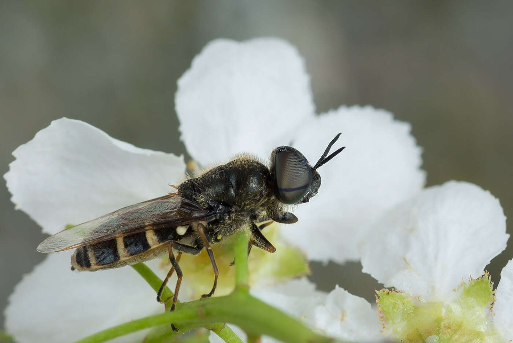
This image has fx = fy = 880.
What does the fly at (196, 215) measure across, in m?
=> 0.003 m.
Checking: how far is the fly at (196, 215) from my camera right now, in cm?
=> 2.7 cm.
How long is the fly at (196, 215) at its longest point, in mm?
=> 10 mm.
